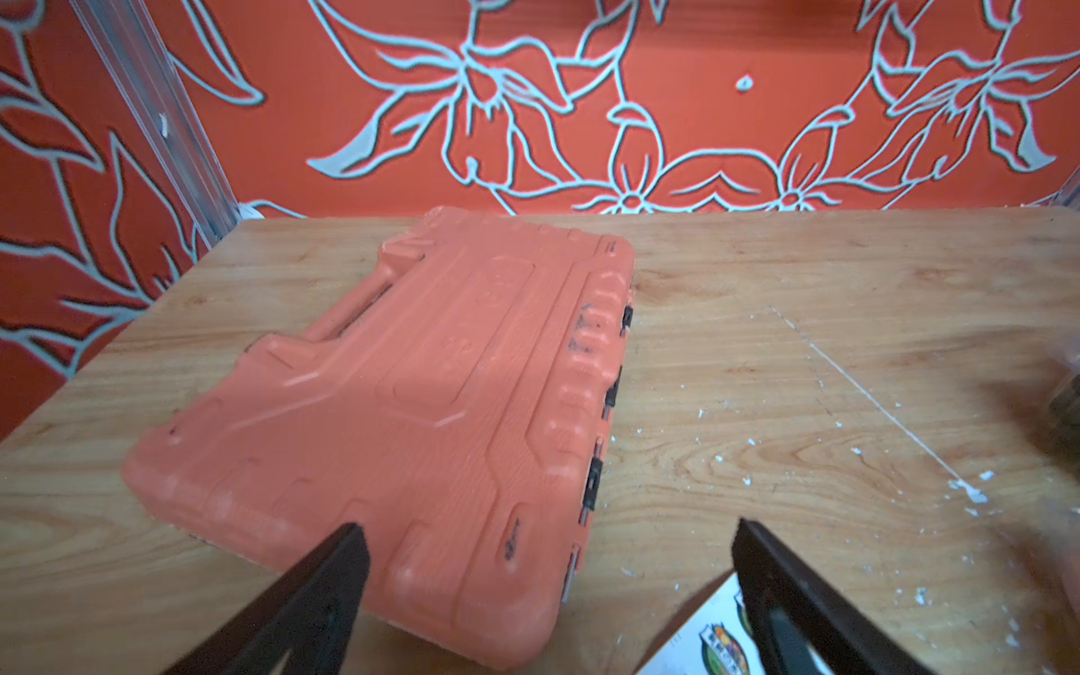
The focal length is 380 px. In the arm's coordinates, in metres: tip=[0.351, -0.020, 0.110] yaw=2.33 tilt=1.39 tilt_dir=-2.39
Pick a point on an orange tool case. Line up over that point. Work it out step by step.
Orange tool case: pixel (422, 423)
Spot straight below the gripper: (544, 607)
Gap right in the image: about -0.055 m
Gap up in the image: about 0.066 m
Image right, in the arm's axes = (cos(yaw), sin(yaw)) = (cos(2.33), sin(2.33)) = (-0.688, 0.725)
Image up, in the arm's axes = (-sin(yaw), cos(yaw)) = (-0.725, -0.688)
Move = gap right * image right + gap up * image up = -0.055 * (-0.688, 0.725) + 0.066 * (-0.725, -0.688) = (-0.010, -0.085) m
Goal = tip + move = (0.351, -0.020) + (-0.010, -0.085) = (0.341, -0.105) m
Length of the move = sqrt((-0.010)^2 + (-0.085)^2) = 0.086 m
Lined up to begin with (within 0.02 m)? 0.086 >= 0.02, so no
